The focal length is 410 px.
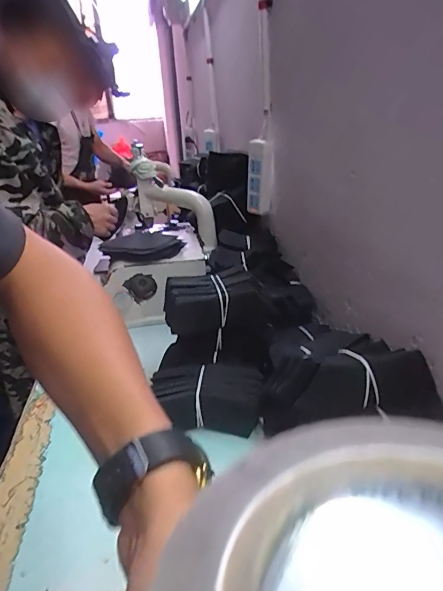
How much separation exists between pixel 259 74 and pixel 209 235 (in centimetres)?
39.5

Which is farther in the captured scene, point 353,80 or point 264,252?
point 264,252

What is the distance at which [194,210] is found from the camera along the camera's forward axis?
3.435 ft

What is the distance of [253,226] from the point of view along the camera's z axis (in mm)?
1035

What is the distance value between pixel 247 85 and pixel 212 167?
237mm

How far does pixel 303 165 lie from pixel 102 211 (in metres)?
0.531

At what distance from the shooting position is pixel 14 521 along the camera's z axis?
469 mm

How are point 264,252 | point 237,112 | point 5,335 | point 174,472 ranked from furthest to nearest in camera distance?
point 237,112 > point 5,335 > point 264,252 > point 174,472

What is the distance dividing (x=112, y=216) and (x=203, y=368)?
61.2cm

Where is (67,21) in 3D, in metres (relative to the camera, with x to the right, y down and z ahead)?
(-0.347, -0.618, 0.923)

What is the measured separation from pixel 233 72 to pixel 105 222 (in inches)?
23.63

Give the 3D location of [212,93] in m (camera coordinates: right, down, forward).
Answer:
(-0.035, -0.758, 1.536)

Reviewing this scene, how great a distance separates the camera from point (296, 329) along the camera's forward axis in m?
0.735

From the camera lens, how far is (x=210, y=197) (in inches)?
44.20

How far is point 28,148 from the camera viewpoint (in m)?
0.963

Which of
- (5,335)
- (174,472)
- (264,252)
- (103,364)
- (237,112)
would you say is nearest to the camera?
(174,472)

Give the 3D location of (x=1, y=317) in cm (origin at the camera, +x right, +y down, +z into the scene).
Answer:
(-54.3, 5.5, 101.2)

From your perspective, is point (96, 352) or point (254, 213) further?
point (254, 213)

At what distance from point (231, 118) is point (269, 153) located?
1.399 ft

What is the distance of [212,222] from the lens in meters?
1.039

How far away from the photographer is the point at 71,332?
27.4 centimetres

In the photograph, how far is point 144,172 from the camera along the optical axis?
40.96 inches

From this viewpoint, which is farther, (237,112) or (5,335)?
(237,112)
